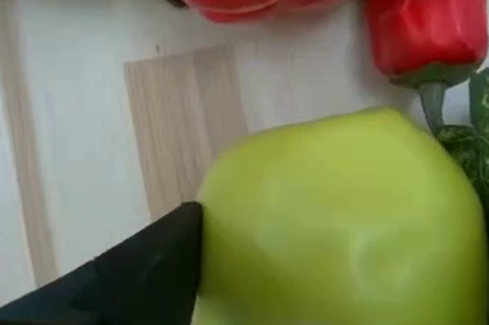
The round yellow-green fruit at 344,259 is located 1 inch from the end effector's fingertips.
